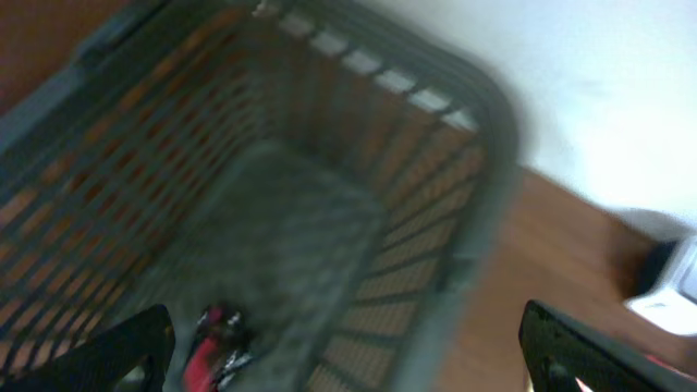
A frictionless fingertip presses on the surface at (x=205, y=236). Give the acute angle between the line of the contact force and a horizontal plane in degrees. around 89 deg
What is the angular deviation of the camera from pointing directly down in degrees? around 23 deg
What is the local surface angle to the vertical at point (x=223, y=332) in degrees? around 81 deg
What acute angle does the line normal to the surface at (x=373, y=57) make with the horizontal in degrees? around 7 deg
